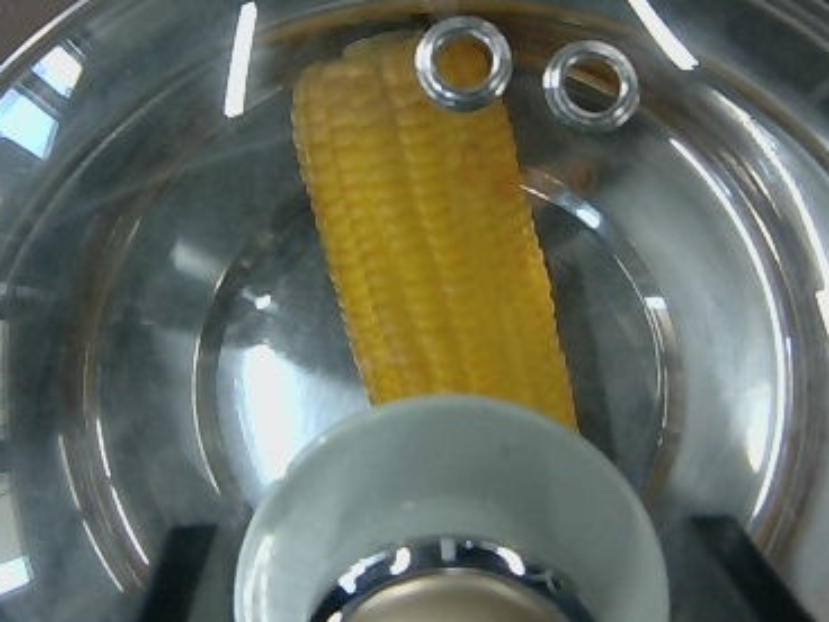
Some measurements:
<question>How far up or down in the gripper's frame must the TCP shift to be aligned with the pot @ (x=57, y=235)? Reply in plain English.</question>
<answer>In gripper coordinates, the vertical correction needed to align with the pot @ (x=57, y=235) is 4.1 cm up.</answer>
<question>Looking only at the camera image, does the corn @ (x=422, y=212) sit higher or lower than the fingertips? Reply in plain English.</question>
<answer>In the camera image, the corn @ (x=422, y=212) appears higher than the fingertips.</answer>
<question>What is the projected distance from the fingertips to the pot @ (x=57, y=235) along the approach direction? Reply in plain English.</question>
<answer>The along-axis distance from the fingertips to the pot @ (x=57, y=235) works out to 6.6 cm.</answer>
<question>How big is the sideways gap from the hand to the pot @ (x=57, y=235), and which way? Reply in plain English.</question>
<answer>The left/right gap between the gripper fingers and the pot @ (x=57, y=235) measures 7.9 cm left.</answer>
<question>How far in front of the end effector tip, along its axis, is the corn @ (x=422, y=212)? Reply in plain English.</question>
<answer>Looking down the gripper's axis, the fingertips are behind the corn @ (x=422, y=212) by 7.8 cm.</answer>
